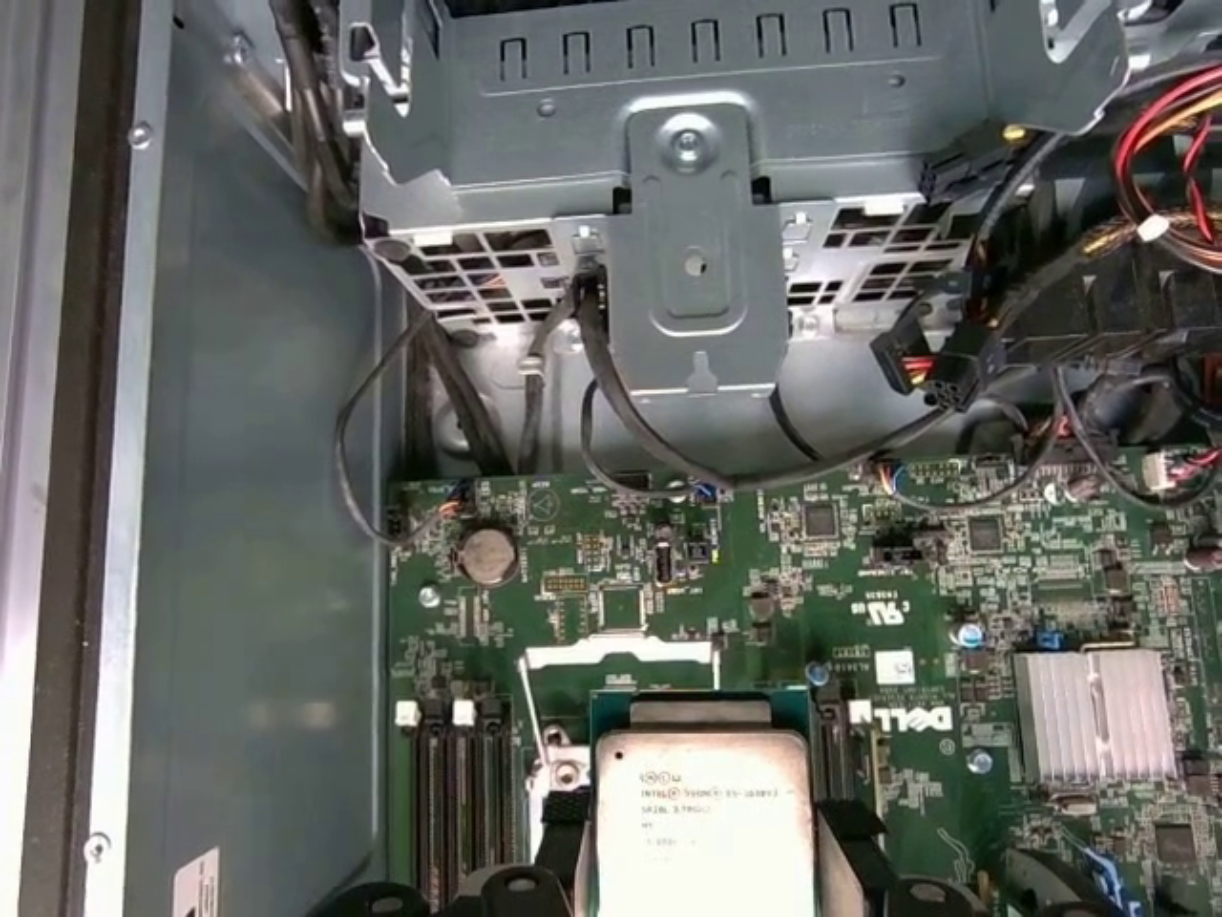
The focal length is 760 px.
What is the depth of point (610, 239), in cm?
21.2
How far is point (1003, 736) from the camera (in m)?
0.261
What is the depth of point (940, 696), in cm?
26.5
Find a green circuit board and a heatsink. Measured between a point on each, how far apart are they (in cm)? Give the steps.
Green circuit board: at (863, 583), depth ≈ 27.2 cm
Heatsink: at (1093, 707), depth ≈ 25.1 cm
Gap across the image ≈ 8.0 cm
Depth gap = 27.2 - 25.1 = 2.1 cm
Straight-line distance = √(gap across the image² + depth gap²) = √(8.0² + 2.1²) = 8.3 cm
